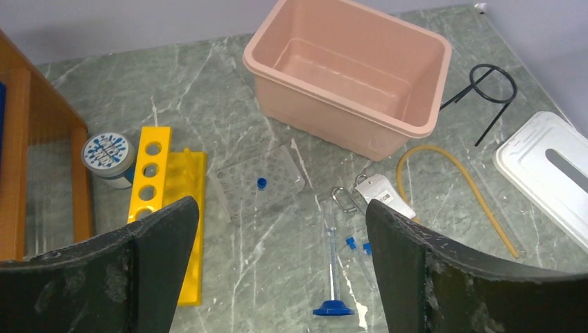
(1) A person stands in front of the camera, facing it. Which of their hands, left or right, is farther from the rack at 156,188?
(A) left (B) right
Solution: A
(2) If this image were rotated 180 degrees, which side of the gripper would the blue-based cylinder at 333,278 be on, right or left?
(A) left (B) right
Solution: A
